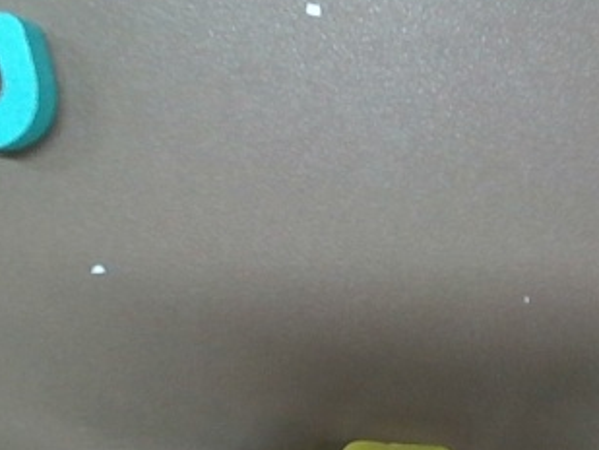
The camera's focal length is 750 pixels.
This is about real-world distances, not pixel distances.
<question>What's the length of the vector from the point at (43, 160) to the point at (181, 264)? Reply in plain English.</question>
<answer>Around 0.035 m.</answer>
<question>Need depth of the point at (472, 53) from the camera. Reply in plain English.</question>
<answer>It's 0.148 m away.</answer>
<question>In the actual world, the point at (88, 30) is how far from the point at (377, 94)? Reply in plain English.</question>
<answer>Best guess: 0.060 m.</answer>
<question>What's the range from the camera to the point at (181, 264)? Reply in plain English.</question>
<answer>Estimated at 0.160 m.</answer>
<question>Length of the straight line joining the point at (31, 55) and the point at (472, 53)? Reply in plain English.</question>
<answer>Around 0.086 m.</answer>
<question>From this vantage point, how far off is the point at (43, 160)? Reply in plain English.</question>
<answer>Estimated at 0.164 m.</answer>
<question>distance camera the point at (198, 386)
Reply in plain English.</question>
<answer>It's roughly 0.161 m from the lens.</answer>
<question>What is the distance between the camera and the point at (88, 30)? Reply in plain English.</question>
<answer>Estimated at 0.161 m.</answer>
